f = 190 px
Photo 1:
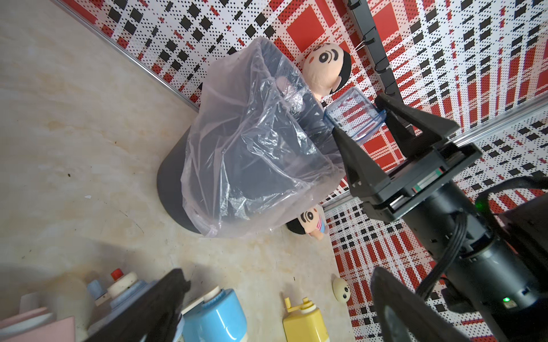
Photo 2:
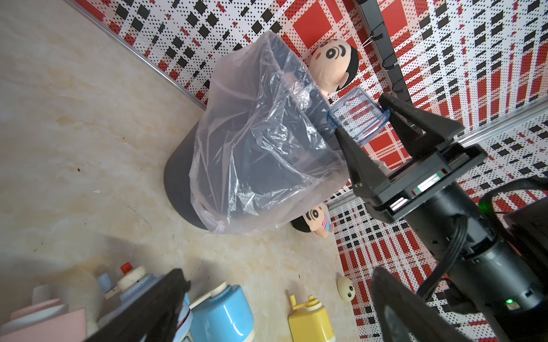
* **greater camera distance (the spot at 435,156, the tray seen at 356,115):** the tray seen at 356,115
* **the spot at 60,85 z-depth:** 298 mm
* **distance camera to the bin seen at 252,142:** 197 mm
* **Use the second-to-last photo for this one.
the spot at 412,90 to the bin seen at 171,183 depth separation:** 278 mm
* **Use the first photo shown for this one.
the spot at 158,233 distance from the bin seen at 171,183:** 80 mm
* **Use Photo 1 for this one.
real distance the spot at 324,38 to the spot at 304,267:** 610 mm
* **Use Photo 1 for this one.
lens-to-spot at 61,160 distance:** 266 mm
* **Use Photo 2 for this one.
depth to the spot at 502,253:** 157 mm
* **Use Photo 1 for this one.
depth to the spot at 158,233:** 321 mm
